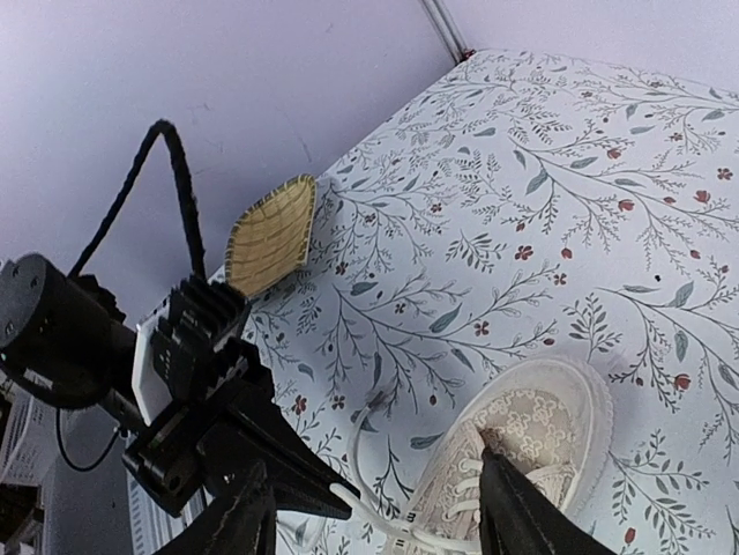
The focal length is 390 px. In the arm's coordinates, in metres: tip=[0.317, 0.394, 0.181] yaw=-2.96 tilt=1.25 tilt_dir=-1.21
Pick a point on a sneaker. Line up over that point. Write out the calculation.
Sneaker: at (543, 415)
Where the gripper would land: (515, 523)
Error right in the picture ≈ 0.035 m
Error up in the picture ≈ 0.052 m
Picture right, in the arm's axes = (cos(yaw), sin(yaw)) = (cos(-2.96), sin(-2.96)) = (-0.984, -0.181)
Picture up, in the arm's axes = (-sin(yaw), cos(yaw)) = (0.181, -0.984)
Move = error right × picture right + error up × picture up = 0.035 × (-0.984, -0.181) + 0.052 × (0.181, -0.984) = (-0.025, -0.058) m
New position = tip + move = (0.317, 0.394) + (-0.025, -0.058) = (0.292, 0.336) m
Distance to move = √((-0.025)² + (-0.058)²) = 0.063 m
Lined up before moving (within 0.02 m)? 0.063 ≥ 0.02, so no
